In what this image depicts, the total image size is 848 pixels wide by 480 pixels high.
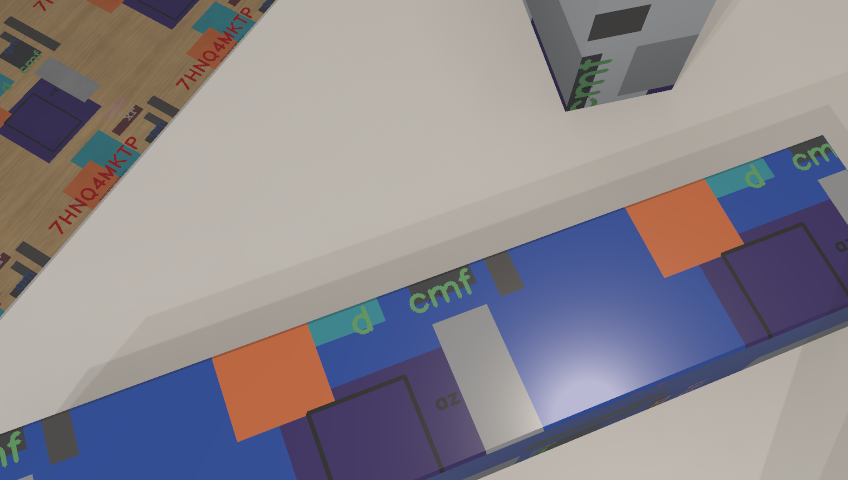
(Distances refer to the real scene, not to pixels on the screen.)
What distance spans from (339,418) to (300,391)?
0.011m

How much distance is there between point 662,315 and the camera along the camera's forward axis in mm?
196

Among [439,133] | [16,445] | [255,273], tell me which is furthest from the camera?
[439,133]

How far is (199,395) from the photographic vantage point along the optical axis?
186 millimetres

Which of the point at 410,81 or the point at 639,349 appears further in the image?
the point at 410,81

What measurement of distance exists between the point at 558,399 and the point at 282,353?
0.063 metres

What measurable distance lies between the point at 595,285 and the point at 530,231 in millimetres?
50

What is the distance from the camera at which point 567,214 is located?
24.9 centimetres

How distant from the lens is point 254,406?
0.606 ft

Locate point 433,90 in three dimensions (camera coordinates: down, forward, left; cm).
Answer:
(-4.8, 26.6, -0.3)

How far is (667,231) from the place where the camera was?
0.673 feet

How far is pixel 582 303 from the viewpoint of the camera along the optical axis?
0.645ft

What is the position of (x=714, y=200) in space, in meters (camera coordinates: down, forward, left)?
(-0.010, 0.209, -0.072)

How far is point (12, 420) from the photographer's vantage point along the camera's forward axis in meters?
0.220

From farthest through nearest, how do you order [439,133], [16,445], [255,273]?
[439,133] → [255,273] → [16,445]

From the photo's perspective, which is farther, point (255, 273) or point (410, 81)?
point (410, 81)

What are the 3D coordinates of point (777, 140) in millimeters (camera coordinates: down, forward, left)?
(-31, 261, -110)

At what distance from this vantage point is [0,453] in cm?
17.9

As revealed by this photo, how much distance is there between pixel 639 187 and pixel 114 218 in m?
0.156

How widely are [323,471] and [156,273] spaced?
90 millimetres

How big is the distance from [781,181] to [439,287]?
0.092 metres

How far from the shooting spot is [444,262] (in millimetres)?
242
